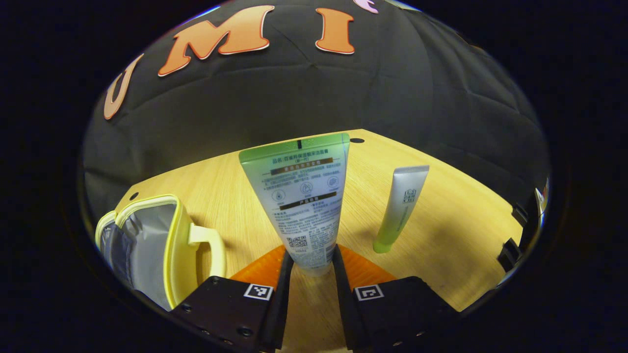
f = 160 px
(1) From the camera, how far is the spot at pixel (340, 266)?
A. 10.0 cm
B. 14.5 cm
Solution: A.
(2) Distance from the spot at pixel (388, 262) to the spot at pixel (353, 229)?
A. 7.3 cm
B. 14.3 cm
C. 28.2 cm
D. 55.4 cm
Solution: A.
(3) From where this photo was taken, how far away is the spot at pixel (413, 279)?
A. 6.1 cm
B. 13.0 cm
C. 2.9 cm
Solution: A.
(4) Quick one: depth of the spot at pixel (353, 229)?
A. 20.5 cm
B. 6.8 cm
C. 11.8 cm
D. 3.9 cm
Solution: A.
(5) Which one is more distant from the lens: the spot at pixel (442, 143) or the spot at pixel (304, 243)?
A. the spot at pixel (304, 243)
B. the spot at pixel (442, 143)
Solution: B.
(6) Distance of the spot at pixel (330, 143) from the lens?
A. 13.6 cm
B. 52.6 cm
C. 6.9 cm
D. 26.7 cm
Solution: C.
